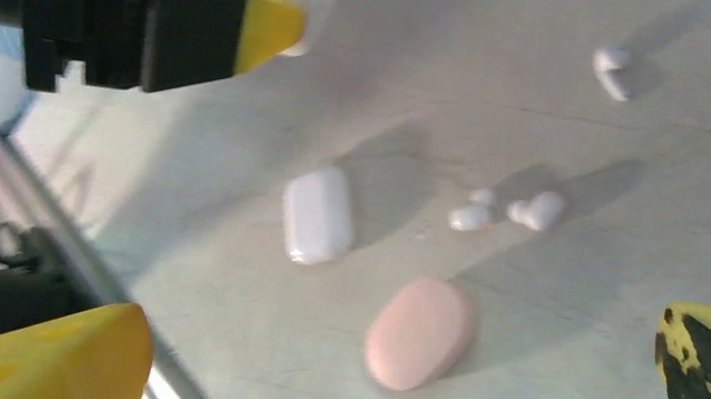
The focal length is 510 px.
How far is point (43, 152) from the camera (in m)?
0.531
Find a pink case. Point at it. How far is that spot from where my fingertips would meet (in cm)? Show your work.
Where the fingertips would meet: pixel (402, 331), depth ≈ 9.3 cm
Pink case: pixel (421, 332), depth ≈ 24.9 cm
Forward = object depth − fingertip depth = 24.9 − 9.3 = 15.6 cm
Right of the fingertips ≈ 1.2 cm
Down from the fingertips ≈ 6.0 cm
Distance = √(forward² + right² + down²) = √(15.6² + 1.2² + 6.0²) = 16.8 cm
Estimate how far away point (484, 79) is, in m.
0.309
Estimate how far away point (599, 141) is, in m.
0.264
